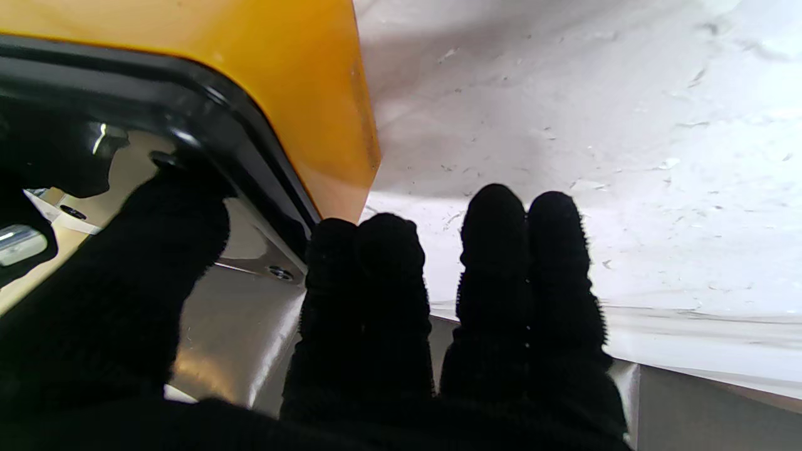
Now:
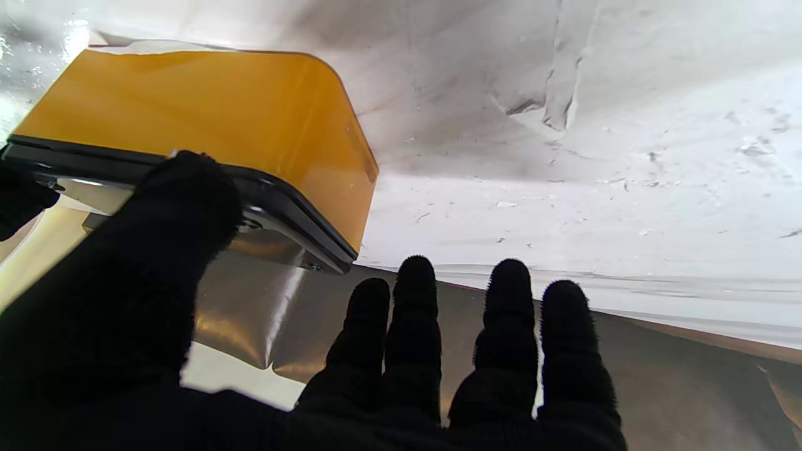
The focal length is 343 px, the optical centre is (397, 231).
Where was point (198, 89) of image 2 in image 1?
out of view
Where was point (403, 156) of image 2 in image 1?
[433, 98]
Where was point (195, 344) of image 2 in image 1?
[168, 388]
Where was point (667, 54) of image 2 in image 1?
out of view
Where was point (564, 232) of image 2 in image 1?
[669, 236]
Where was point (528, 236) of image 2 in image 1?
[606, 246]
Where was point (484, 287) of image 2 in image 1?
hidden
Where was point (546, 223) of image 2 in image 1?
[642, 219]
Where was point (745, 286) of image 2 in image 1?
out of view
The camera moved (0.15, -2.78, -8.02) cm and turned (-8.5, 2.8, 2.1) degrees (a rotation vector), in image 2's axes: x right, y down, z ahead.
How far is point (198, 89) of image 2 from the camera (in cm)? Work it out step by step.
In image 1: out of view, so can't triangulate
Depth ≈ 15.1 cm
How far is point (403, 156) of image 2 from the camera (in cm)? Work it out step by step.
In image 1: (433, 98)
Lens distortion: small
Corrected for the turn = (433, 98) rotated by (8.5, -2.8, -2.1) degrees = (412, 35)
Parallax in y = 35 − 156 = -121 px
Pixels from centre = 35 − 231 = -196 px
Depth = (focal length × move down − pixels from centre × move ahead) / parallax = (343 × (-2.78) − (-196) × (-8.02)) / (-121) = (-953.54 − 1571.92) / (-121) = -2525.46 / (-121) = 20.9 cm
